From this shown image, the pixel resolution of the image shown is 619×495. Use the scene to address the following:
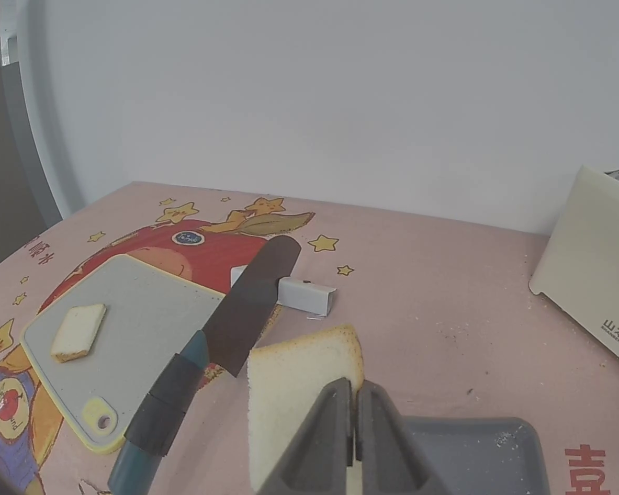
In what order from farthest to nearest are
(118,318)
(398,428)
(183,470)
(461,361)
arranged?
(118,318) → (461,361) → (183,470) → (398,428)

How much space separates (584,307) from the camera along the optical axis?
0.19 metres

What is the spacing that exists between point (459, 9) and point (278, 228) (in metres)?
0.42

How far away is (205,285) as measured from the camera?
0.33 metres

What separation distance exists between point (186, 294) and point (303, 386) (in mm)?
265

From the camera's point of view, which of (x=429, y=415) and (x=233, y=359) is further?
(x=233, y=359)

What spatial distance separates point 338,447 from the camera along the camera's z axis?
6.0cm

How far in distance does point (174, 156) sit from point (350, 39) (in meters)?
0.47

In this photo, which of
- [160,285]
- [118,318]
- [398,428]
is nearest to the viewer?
[398,428]

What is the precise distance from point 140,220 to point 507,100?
2.186ft

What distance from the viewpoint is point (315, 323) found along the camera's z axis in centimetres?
26.9

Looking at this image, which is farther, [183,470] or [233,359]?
[233,359]

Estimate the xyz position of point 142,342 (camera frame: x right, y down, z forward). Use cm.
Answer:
(-17.4, 9.6, 25.6)

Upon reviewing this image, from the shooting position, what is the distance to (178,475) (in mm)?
154

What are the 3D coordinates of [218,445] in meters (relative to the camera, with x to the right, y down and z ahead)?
(-0.071, 0.144, 0.174)

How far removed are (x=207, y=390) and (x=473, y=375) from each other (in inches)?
8.93

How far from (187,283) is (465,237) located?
399 mm

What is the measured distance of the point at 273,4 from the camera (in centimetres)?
35.7

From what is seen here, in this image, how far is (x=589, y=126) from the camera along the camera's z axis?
25.1cm

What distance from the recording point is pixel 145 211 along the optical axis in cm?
54.1

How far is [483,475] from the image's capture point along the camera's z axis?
0.416ft

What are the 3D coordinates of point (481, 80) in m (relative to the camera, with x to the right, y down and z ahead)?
(0.234, -0.238, 0.300)

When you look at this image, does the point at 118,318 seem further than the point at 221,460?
Yes
